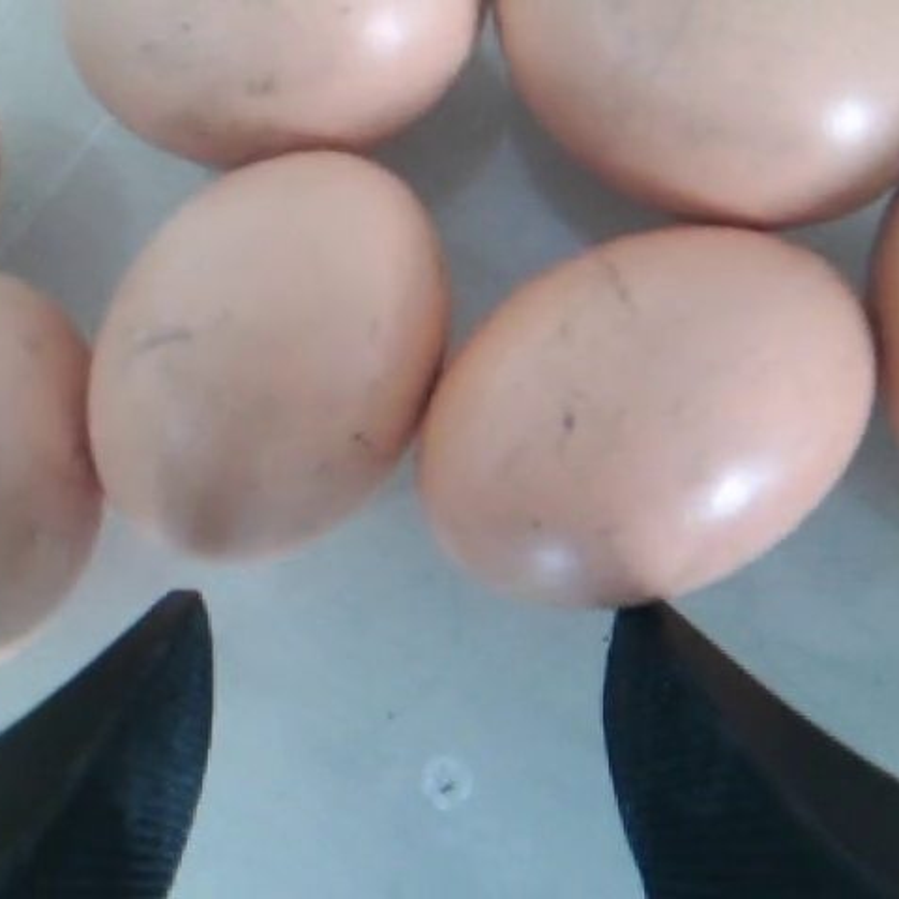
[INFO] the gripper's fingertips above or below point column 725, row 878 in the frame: above
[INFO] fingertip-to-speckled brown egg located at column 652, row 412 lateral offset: right by 2.5 cm
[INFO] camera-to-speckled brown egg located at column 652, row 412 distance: 9.8 cm
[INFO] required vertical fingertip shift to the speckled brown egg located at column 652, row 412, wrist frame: up by 3.7 cm
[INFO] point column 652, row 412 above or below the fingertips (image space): above
